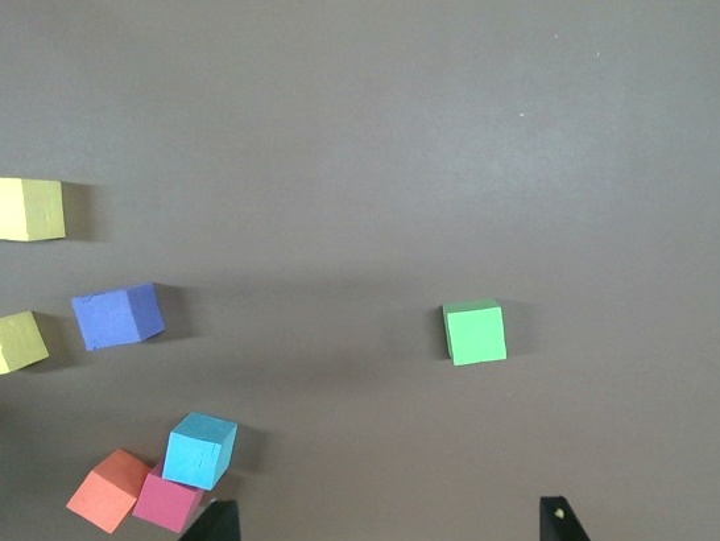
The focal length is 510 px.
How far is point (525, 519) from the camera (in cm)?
67.0
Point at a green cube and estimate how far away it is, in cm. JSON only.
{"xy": [472, 322], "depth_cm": 55.3}
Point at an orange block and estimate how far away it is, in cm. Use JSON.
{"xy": [103, 500], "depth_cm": 59.4}
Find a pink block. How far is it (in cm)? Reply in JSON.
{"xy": [168, 502], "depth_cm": 59.8}
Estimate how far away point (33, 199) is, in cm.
53.2
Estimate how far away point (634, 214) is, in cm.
58.8
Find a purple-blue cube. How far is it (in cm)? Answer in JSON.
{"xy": [121, 316], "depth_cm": 54.6}
